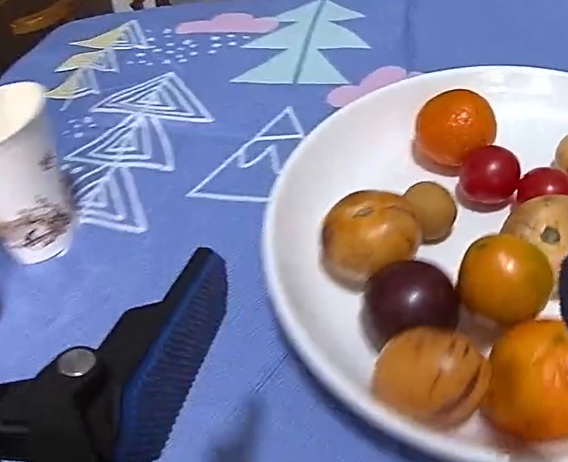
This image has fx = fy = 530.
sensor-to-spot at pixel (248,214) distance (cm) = 29.8
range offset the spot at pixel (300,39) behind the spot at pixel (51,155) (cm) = 15.2
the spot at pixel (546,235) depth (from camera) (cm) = 20.7
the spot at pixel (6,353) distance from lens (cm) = 24.9
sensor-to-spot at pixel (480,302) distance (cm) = 18.6
